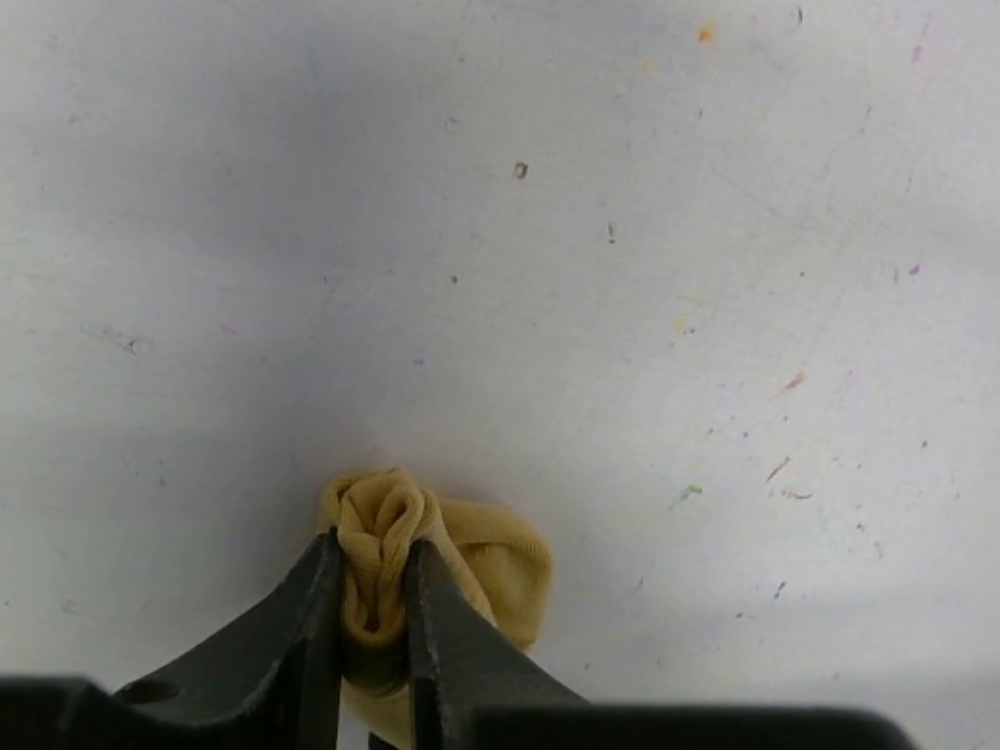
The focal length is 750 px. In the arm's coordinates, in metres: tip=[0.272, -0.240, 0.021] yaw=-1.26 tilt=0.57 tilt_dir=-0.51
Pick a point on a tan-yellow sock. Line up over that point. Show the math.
Tan-yellow sock: at (500, 561)
Where the gripper would land: (380, 554)
Offset right in the picture ≈ 0.031 m
Offset up in the picture ≈ -0.014 m
Picture right, in the arm's axes = (cos(yaw), sin(yaw)) = (cos(-1.26), sin(-1.26)) = (0.306, -0.952)
Picture up, in the arm's axes = (-sin(yaw), cos(yaw)) = (0.952, 0.306)
Move = offset right · picture right + offset up · picture up = 0.031 · (0.306, -0.952) + (-0.014) · (0.952, 0.306) = (-0.004, -0.034) m
Goal = tip + move = (0.272, -0.240) + (-0.004, -0.034) = (0.268, -0.274) m
Length of the move = √((-0.004)² + (-0.034)²) = 0.034 m
Lined up to begin with (within 0.02 m)? 0.034 ≥ 0.02, so no
